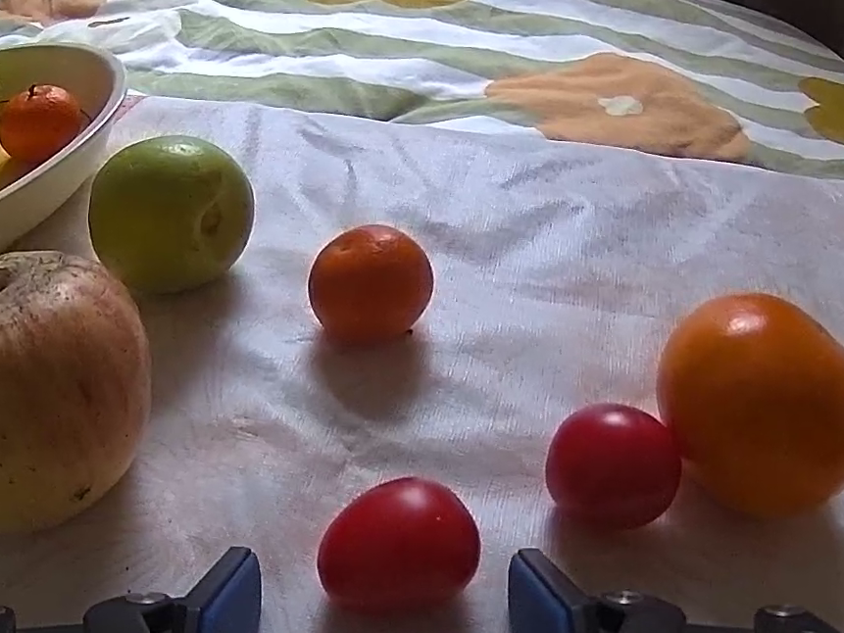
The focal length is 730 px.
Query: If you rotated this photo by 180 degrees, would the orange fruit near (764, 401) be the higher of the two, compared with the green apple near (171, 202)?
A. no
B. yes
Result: B.
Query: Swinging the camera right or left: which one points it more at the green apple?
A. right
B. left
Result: B.
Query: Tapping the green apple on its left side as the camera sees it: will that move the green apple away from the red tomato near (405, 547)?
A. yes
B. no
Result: B.
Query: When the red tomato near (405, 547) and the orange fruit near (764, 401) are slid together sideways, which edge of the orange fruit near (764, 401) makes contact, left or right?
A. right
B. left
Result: B.
